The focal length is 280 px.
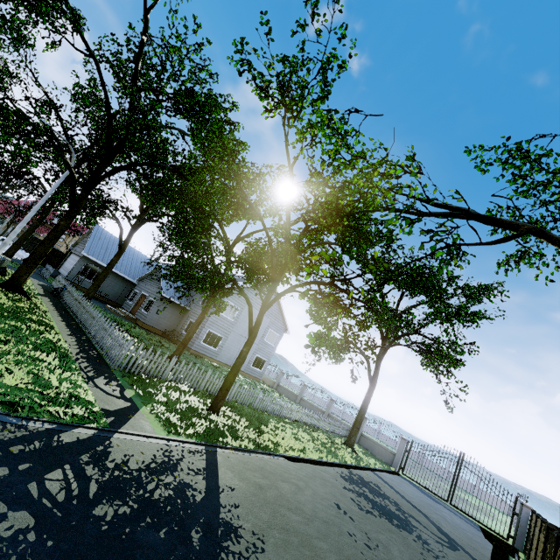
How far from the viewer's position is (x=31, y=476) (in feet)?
12.5

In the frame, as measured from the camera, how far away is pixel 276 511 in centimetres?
629

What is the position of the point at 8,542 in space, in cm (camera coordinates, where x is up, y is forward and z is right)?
(-269, 286, -278)

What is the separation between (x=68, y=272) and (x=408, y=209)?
31.6m

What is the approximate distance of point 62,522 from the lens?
3.38m

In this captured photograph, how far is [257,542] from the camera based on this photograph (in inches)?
193

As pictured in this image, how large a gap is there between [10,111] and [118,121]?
6730 millimetres

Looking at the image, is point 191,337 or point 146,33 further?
point 191,337

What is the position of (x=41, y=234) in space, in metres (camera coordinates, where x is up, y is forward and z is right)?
(9.13, 56.75, -48.33)

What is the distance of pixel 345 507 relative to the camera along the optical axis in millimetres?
8703

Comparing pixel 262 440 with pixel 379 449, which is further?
pixel 379 449

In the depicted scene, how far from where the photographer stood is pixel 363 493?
1113 centimetres

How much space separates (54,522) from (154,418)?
4.52 metres

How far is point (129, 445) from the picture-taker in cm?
579

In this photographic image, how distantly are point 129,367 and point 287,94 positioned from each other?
10.3m

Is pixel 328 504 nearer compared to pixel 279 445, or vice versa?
pixel 328 504

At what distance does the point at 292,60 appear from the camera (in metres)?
6.95

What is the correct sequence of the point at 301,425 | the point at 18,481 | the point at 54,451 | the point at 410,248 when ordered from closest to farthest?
the point at 18,481 < the point at 54,451 < the point at 410,248 < the point at 301,425

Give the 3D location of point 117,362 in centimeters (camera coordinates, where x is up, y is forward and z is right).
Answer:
(-293, 994, -576)

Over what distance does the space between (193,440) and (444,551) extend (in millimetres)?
9395

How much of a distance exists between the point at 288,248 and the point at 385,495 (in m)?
12.1

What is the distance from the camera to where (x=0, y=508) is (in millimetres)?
3154

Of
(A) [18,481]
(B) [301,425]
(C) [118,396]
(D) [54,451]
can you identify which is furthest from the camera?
(B) [301,425]
